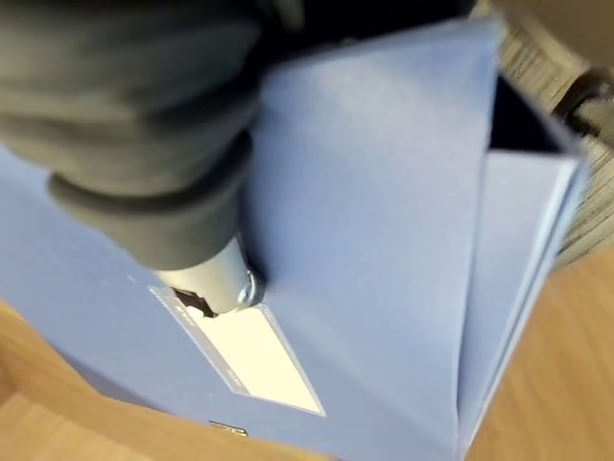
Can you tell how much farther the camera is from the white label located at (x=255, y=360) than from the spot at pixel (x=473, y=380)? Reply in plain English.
It's 2 inches deeper.

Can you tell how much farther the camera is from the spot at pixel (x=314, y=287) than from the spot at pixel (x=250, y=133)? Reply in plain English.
It's 1 inch deeper.

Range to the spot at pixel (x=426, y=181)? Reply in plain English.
I'd say 2 inches.

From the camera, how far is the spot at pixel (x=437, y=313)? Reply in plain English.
Estimated at 3 inches.

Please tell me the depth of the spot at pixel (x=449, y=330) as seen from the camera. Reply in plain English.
Its depth is about 3 inches.

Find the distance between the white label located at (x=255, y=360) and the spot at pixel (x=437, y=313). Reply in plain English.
3 inches or so.

